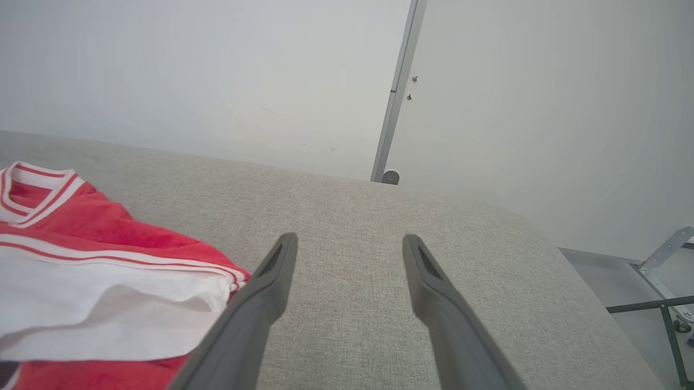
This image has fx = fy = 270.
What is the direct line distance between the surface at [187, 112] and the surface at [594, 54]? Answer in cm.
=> About 85.8 centimetres, straight-line.
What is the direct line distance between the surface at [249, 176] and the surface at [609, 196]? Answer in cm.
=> About 91.5 centimetres, straight-line.
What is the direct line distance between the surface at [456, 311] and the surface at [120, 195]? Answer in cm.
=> About 33.0 centimetres, straight-line.
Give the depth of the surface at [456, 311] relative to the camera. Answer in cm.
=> About 7.3 centimetres from the camera.
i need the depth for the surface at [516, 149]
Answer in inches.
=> That's 25.5 inches.
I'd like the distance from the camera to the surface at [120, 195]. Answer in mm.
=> It's about 268 millimetres away.
